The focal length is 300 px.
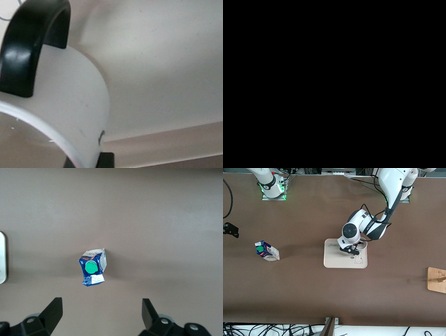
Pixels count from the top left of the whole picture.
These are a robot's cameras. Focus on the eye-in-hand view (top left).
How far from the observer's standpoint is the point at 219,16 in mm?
174

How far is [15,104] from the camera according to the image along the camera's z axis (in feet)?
0.39

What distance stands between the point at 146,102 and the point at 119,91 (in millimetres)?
20

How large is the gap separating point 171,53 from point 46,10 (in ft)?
0.30

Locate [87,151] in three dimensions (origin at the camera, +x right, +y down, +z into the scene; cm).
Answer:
(-1.0, 2.9, 13.3)

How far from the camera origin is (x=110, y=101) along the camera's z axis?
0.680 feet

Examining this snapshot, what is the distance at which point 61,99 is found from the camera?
0.451 ft

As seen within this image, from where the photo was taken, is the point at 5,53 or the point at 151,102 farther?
the point at 151,102

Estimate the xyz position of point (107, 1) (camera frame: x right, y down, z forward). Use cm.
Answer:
(-0.3, -4.9, 17.6)

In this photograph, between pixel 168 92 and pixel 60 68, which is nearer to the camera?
pixel 60 68

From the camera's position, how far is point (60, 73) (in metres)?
0.15

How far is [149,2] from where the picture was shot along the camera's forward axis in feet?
0.57

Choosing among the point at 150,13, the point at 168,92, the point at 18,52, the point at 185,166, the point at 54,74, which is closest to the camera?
the point at 18,52

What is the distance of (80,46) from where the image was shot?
0.627 ft

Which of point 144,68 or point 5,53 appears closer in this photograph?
point 5,53

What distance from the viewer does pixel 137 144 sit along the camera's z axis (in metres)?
0.22

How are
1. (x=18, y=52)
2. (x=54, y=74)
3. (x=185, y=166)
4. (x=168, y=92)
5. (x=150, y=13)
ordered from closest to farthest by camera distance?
(x=18, y=52)
(x=54, y=74)
(x=150, y=13)
(x=168, y=92)
(x=185, y=166)

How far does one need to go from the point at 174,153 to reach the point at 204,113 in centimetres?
3.7

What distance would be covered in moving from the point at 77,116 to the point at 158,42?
76 mm

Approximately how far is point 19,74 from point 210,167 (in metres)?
0.17

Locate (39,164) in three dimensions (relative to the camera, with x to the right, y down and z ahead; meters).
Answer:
(-0.048, 0.053, 0.205)

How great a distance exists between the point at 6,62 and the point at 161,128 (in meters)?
0.13

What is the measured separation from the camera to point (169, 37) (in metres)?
0.18
